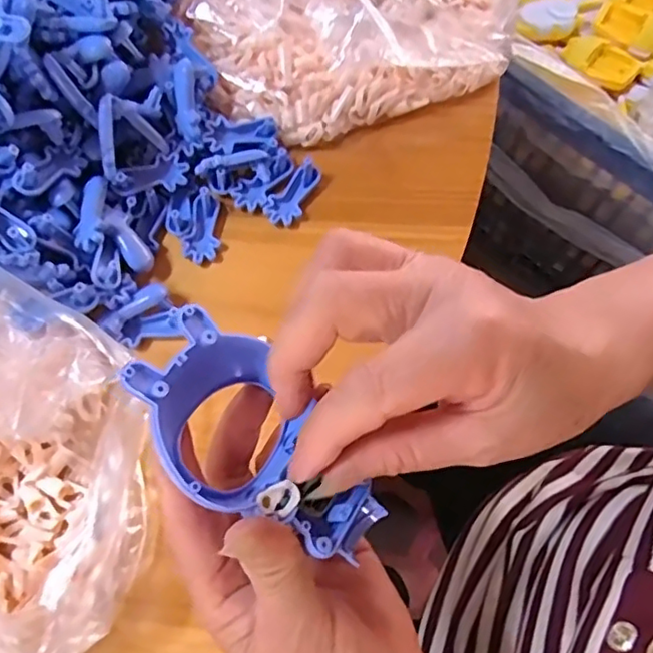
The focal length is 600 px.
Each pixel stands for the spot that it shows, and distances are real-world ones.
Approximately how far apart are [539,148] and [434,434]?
75.1 centimetres

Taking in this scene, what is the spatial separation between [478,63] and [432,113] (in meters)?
0.04

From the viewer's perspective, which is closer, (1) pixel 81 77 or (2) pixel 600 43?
(1) pixel 81 77

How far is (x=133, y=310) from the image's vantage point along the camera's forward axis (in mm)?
296

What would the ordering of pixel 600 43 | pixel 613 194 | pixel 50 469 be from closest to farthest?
pixel 50 469 → pixel 613 194 → pixel 600 43

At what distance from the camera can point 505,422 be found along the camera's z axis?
0.19 m

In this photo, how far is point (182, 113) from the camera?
0.32m

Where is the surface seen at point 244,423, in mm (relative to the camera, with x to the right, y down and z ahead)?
(-32, 38, 236)

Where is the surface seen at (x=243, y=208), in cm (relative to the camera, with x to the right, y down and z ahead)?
(-4.5, -6.4, 32.8)

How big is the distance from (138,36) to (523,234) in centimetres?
84.8

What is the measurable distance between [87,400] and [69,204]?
9.7 cm

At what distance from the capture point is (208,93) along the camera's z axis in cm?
33.5

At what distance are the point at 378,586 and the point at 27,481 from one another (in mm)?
161

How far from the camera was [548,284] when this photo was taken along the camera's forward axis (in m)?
1.08

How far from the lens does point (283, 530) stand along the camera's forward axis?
0.20 meters

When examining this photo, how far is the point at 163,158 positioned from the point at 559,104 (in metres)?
0.64

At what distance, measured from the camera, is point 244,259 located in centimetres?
31.8

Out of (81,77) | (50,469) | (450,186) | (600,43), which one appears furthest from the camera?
(600,43)

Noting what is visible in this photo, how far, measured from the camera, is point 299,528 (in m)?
0.20

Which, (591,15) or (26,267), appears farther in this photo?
(591,15)

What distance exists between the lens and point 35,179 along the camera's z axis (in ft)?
0.95

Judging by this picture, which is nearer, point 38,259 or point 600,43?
point 38,259

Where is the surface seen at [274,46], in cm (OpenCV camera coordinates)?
(-2.9, -15.7, 33.8)
